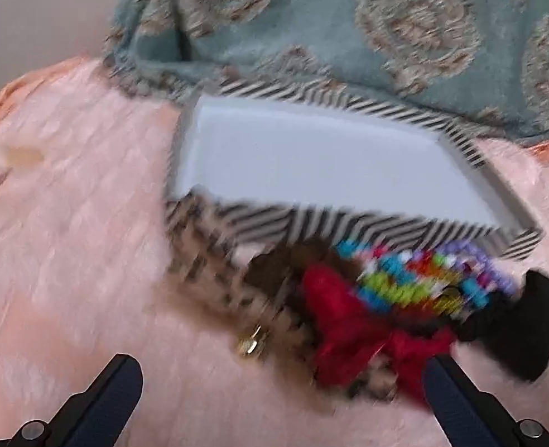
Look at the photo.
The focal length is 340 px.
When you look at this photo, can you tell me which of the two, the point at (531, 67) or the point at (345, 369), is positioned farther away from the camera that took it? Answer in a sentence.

Checking the point at (531, 67) against the point at (345, 369), the farther from the camera turns out to be the point at (531, 67).

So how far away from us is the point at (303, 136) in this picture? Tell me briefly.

The depth of the point at (303, 136) is 374 millimeters.

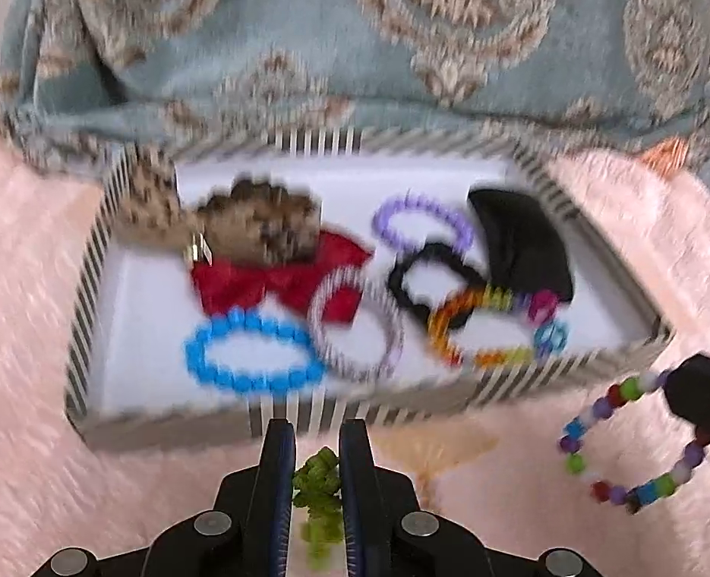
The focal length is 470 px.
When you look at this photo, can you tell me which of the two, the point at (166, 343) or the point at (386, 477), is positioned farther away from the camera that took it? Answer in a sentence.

Checking the point at (166, 343) against the point at (386, 477), the farther from the camera turns out to be the point at (166, 343).

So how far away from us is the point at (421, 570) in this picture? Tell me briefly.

The depth of the point at (421, 570) is 69 millimeters.

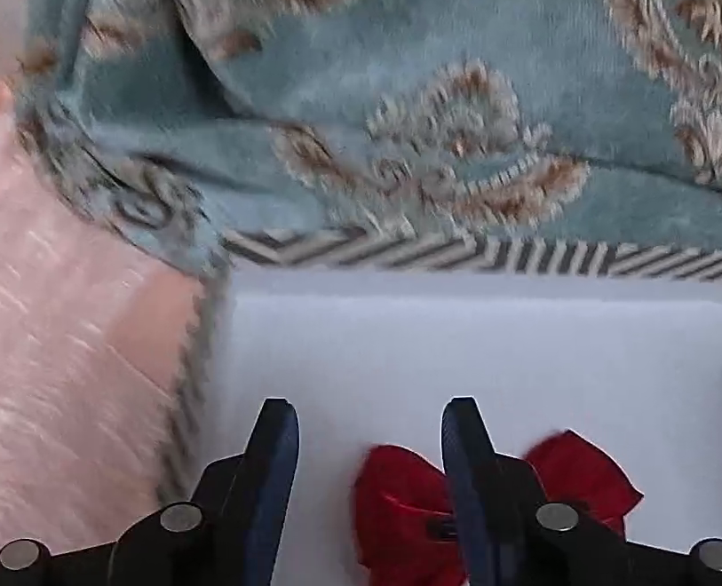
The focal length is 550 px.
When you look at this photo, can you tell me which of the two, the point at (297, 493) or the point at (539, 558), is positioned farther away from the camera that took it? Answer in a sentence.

Checking the point at (297, 493) against the point at (539, 558), the farther from the camera turns out to be the point at (297, 493).

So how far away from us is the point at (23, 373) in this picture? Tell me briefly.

The depth of the point at (23, 373) is 213 millimeters.

